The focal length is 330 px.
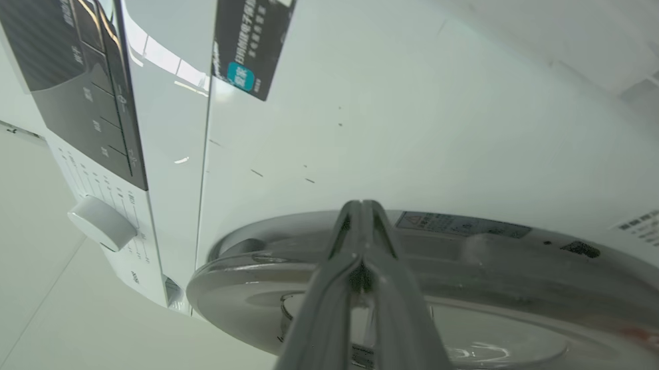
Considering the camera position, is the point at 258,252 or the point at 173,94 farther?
the point at 258,252

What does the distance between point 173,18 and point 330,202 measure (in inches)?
4.58

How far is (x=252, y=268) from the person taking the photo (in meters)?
0.225

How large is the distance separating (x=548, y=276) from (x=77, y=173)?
1.172 ft

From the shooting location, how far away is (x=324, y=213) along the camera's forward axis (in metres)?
0.207

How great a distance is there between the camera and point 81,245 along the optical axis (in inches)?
47.42

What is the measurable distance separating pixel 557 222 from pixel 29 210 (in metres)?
1.614

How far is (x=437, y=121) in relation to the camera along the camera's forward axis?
5.36 inches

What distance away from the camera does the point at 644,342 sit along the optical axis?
0.538ft

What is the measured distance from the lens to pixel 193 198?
24.1cm

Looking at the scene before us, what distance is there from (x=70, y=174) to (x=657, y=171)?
1.315ft

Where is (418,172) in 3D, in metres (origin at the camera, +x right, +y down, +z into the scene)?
(0.044, -0.006, 0.162)

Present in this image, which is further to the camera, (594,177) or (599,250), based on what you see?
(599,250)

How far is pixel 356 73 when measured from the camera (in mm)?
129

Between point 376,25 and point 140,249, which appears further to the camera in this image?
point 140,249

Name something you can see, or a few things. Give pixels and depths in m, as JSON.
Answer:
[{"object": "control panel", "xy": [81, 75], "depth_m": 0.193}, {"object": "door", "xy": [532, 301], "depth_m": 0.157}]

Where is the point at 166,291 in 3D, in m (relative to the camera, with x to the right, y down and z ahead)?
(-0.209, 0.138, 0.434)

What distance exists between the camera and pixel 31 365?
973 millimetres
